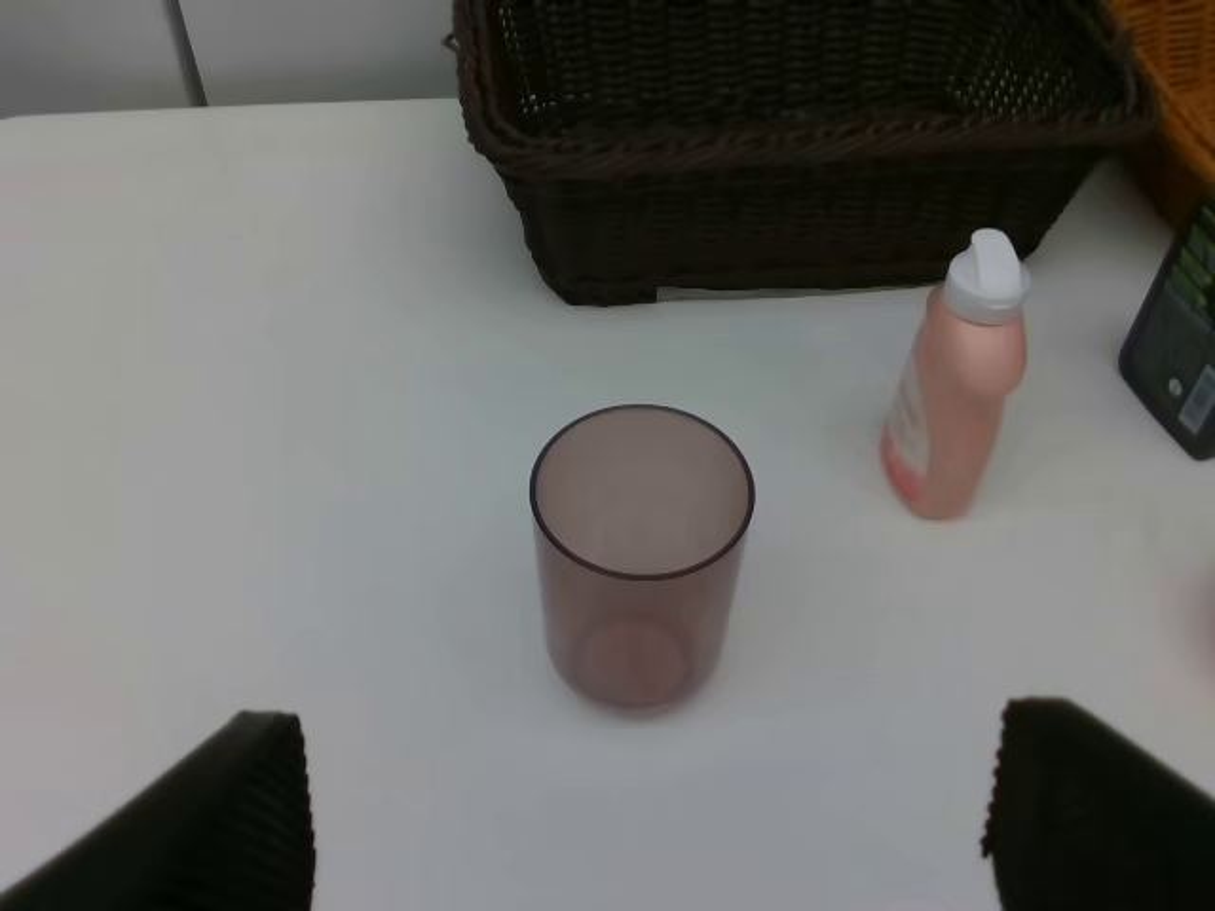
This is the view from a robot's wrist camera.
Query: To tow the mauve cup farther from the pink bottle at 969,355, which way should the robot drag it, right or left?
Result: left
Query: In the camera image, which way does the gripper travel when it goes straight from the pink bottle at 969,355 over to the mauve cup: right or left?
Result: left
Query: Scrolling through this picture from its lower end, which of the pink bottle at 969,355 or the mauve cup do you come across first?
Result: the mauve cup
